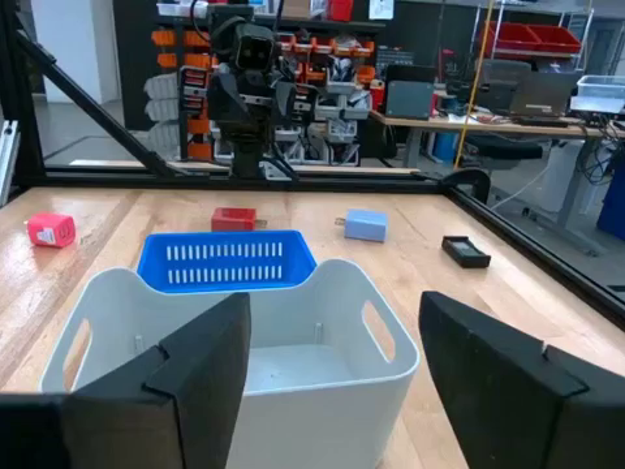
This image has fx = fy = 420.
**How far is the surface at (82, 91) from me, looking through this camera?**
About 62.8cm

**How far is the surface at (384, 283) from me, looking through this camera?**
About 45.8cm

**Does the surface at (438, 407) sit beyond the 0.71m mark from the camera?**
No

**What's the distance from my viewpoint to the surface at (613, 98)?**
About 244.3cm

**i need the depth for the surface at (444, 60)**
About 429.1cm

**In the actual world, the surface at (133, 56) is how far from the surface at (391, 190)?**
About 374.1cm

